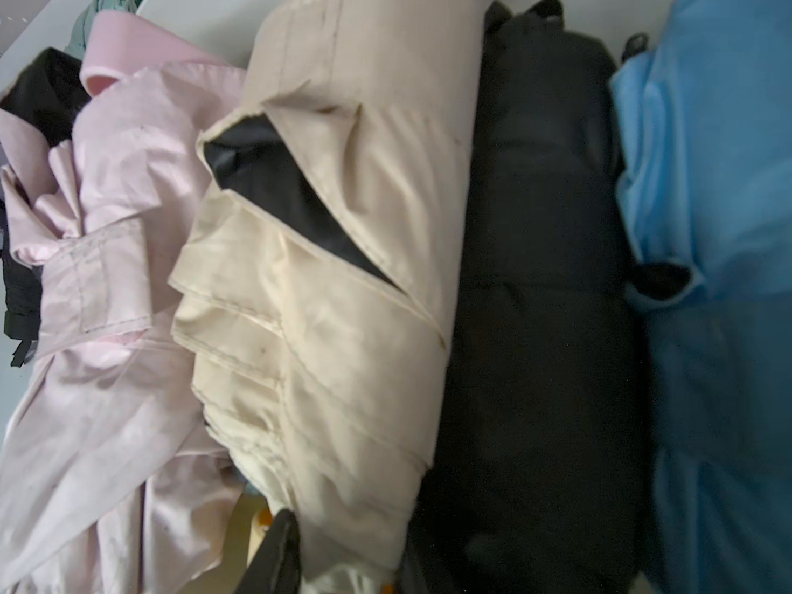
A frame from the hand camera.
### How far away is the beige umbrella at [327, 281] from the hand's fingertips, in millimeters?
62

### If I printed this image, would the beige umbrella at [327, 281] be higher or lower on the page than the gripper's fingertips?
higher

